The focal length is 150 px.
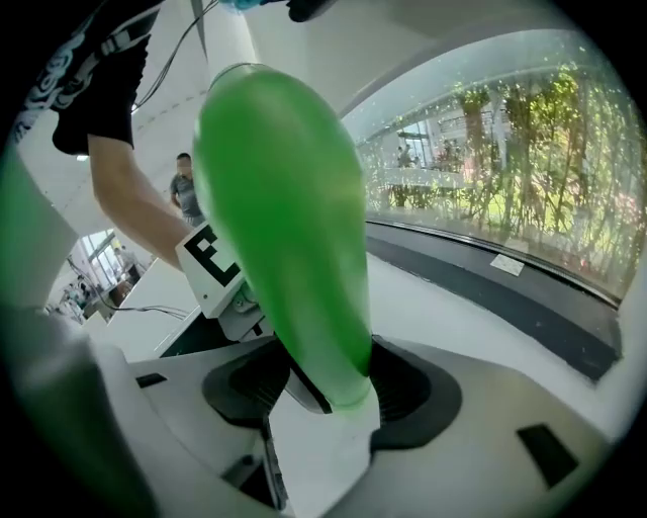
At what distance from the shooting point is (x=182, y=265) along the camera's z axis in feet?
0.31

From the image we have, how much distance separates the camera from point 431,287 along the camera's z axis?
209 mm

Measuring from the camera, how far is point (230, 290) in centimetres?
10.4

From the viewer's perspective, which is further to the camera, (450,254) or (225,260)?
(450,254)

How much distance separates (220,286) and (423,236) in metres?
0.32

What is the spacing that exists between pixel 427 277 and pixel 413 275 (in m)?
0.03

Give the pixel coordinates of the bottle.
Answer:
(288, 213)

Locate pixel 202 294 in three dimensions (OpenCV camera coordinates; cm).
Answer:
(-9.1, 2.6, 9.6)

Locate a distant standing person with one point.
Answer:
(184, 187)

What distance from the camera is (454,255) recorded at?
18.3 centimetres

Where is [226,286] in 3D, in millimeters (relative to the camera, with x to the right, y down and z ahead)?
(-73, 20, 103)

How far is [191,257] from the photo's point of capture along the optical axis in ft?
0.33

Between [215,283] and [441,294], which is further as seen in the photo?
[441,294]

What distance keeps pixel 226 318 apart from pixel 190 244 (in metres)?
0.07

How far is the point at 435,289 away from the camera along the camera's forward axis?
0.20m

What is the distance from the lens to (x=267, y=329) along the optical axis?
0.12 m

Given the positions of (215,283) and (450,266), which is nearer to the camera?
(215,283)

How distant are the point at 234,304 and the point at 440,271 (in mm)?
261

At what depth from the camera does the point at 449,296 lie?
7.07 inches
